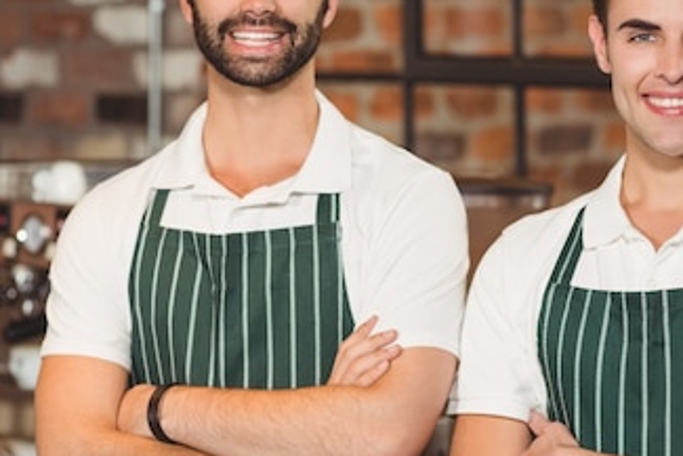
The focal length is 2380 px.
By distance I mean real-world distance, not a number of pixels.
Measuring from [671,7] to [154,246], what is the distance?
0.73 meters

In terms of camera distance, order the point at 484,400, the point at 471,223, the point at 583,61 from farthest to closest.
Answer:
the point at 583,61 > the point at 471,223 > the point at 484,400

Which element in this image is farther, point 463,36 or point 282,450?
point 463,36

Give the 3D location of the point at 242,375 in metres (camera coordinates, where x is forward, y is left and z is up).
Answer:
(2.78, 0.11, -0.17)

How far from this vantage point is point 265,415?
2679 mm

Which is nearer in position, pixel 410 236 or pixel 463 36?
pixel 410 236

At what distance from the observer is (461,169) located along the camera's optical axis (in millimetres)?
4404

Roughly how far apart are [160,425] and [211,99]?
404 millimetres

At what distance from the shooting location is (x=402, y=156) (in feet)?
9.39

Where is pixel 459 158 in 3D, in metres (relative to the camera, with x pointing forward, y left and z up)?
(4.41, -0.22, 0.13)

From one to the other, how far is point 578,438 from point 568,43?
5.86ft

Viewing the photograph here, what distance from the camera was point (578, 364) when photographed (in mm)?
2532

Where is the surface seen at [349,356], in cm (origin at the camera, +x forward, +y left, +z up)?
(273, -1, -15)

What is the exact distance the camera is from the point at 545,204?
11.6 feet

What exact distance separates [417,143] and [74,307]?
1731 millimetres

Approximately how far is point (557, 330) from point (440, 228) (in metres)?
0.28

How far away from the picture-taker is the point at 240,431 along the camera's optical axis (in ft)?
8.79

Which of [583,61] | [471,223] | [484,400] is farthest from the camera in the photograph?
[583,61]

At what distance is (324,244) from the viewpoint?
279cm

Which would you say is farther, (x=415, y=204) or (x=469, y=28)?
(x=469, y=28)

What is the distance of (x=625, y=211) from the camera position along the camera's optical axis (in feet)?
8.45

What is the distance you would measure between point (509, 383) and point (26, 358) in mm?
1545

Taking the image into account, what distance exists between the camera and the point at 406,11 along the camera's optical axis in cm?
453
